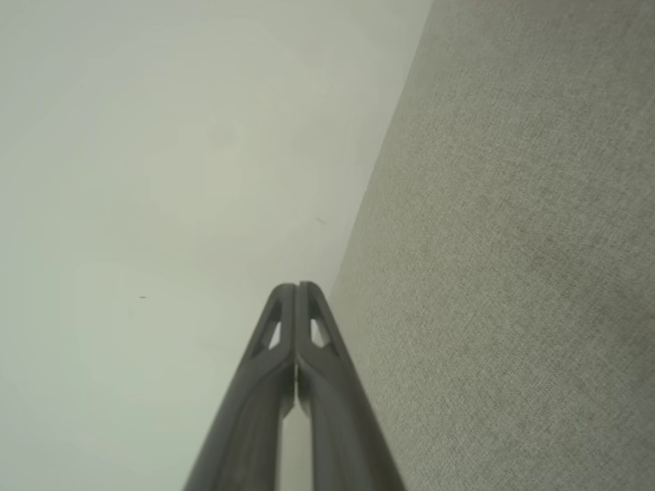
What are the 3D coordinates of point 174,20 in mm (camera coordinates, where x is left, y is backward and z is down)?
(164, -450, -241)

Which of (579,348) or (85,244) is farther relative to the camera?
(85,244)

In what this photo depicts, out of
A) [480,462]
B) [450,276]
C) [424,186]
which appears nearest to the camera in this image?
[480,462]

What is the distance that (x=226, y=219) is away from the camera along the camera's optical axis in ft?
1.741

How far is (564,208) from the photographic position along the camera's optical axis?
0.192 metres

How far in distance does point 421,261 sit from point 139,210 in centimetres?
36.7

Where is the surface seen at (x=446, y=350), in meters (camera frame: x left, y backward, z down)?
(-0.074, -0.250, 0.065)

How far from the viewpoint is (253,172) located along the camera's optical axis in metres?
0.517

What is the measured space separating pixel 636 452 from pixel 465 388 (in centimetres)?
9.4

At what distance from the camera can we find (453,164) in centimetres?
29.9

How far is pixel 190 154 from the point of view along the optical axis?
0.496m

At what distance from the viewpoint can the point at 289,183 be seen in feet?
1.746

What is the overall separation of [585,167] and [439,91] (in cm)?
19.0

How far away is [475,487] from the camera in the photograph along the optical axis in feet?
0.652

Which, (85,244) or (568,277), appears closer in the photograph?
(568,277)

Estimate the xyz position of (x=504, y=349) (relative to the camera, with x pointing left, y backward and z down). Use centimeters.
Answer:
(-9.0, -20.4, 5.3)

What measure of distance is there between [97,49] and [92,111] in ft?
0.211

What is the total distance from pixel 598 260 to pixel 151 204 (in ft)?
1.559

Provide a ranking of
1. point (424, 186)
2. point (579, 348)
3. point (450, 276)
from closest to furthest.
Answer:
point (579, 348) < point (450, 276) < point (424, 186)

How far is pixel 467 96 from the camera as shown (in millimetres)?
304

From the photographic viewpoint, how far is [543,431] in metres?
0.173

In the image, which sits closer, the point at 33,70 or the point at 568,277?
the point at 568,277

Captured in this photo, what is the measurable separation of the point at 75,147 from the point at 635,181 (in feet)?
1.711
